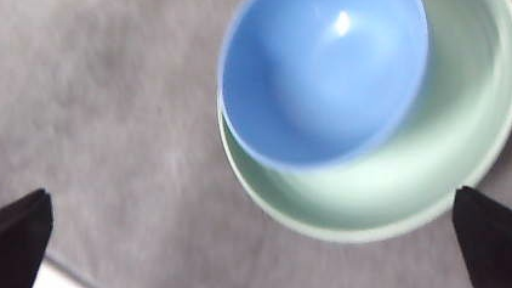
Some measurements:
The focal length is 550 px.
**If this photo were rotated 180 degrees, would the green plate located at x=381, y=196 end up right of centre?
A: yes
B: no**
B

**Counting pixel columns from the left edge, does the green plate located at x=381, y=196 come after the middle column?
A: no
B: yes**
B

